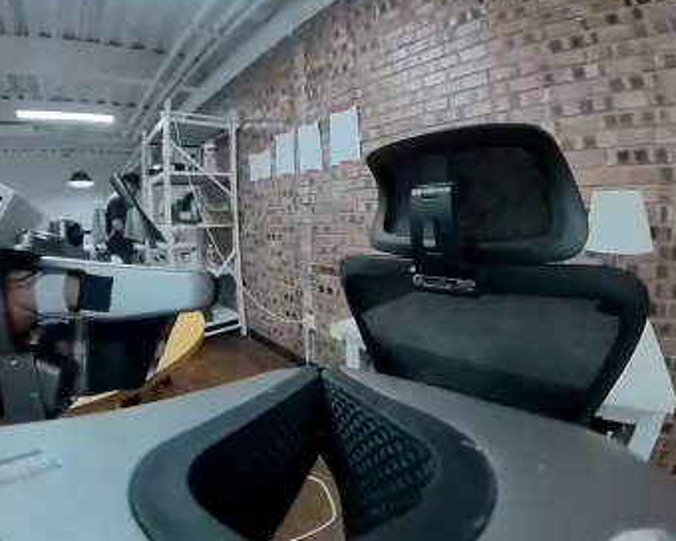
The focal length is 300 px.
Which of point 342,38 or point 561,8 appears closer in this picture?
point 561,8

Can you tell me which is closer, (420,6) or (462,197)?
(462,197)

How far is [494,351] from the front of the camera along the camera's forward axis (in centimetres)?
44.3

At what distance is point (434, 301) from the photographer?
46.4cm

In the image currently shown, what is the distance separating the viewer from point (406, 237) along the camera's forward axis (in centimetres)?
47.1

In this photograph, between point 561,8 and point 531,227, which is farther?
point 561,8

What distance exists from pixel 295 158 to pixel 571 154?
58.38 inches

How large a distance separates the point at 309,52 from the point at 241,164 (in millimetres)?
1076

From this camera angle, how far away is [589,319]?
13.03 inches

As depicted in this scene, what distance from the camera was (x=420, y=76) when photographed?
1.132 m

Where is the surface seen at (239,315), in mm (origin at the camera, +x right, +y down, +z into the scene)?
(-859, 408, 2573)

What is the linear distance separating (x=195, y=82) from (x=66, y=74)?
1407 mm

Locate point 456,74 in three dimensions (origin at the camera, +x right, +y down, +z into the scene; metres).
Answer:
(0.499, -0.781, 1.026)

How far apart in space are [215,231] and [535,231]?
8.337 ft

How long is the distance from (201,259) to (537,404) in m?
2.548

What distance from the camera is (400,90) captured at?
3.990 feet

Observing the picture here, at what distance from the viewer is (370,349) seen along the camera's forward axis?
0.655 m

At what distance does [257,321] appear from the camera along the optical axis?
95.73 inches

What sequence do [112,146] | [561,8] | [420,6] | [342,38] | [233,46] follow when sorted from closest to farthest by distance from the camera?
[561,8]
[420,6]
[342,38]
[233,46]
[112,146]

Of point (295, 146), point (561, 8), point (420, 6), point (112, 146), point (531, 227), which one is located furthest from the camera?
point (112, 146)

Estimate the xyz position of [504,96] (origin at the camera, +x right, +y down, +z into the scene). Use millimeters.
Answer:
(635, -627, 931)

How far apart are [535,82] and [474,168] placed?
0.891 meters

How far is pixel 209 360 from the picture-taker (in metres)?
2.151
